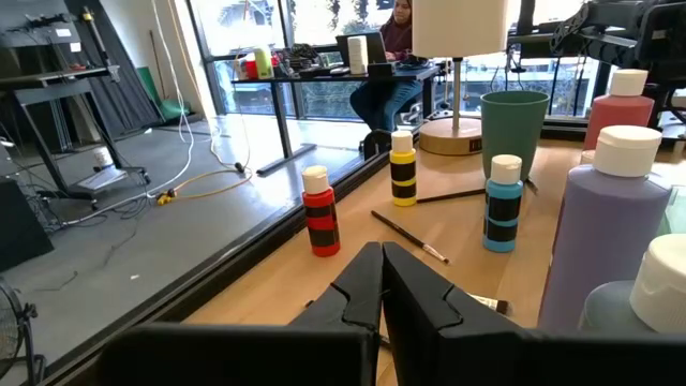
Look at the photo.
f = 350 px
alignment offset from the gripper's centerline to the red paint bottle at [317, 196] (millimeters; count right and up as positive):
[-41, -68]
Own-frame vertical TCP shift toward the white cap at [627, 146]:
up
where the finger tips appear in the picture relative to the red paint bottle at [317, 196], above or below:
below
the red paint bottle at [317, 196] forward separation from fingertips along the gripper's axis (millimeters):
243
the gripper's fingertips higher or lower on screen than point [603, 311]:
higher
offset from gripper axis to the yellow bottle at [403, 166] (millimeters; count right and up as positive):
[63, -62]
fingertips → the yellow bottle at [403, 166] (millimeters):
352
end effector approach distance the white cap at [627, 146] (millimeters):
84
